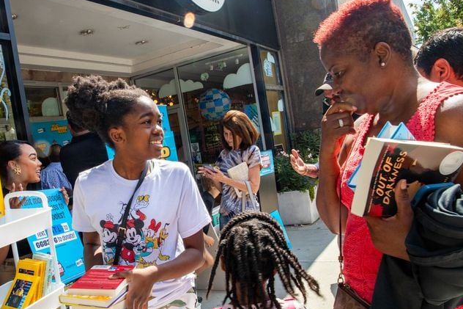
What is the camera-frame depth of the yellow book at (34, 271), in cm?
178.3
